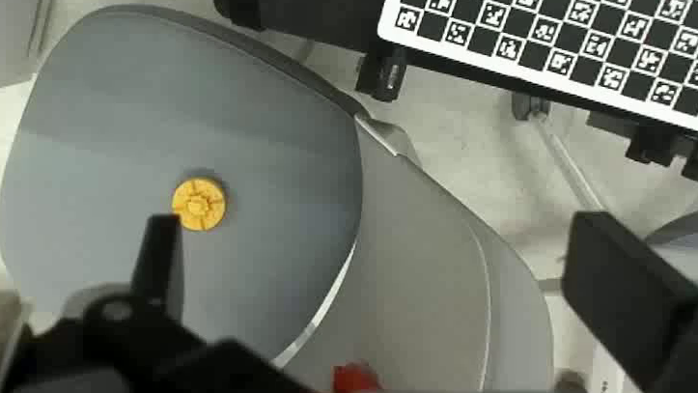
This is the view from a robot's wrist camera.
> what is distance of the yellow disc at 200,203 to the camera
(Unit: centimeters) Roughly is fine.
around 95 centimeters
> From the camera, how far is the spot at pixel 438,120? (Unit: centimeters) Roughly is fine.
around 141 centimeters
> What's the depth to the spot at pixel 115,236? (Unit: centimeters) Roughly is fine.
around 97 centimeters
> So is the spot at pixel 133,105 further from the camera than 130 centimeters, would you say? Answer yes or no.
no
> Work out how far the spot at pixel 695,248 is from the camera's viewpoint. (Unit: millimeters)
around 858 millimeters
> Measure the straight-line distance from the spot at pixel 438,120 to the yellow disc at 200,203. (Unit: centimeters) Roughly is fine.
around 61 centimeters
